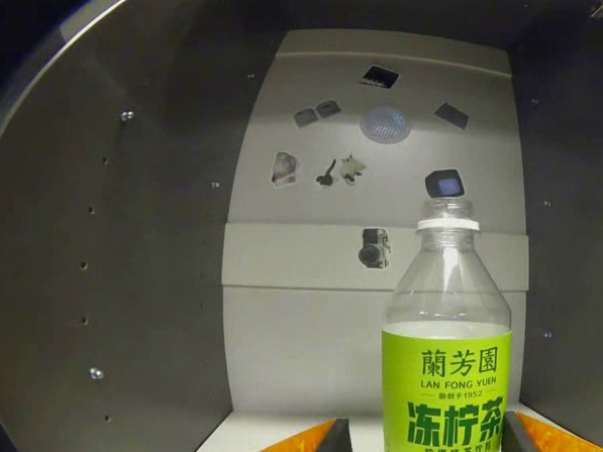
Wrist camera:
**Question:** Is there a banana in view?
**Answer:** No, there is no banana in view.

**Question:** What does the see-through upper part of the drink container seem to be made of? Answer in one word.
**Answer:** Plastic

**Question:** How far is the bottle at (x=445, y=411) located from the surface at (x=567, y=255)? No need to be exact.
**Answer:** 264 millimeters

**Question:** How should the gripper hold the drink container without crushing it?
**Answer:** Grip it gently around its middle and keep it upright, since its thin walls could dent if squeezed hard.

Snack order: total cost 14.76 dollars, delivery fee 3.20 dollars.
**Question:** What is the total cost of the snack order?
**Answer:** The total cost of the snack order is 14.76 dollars.

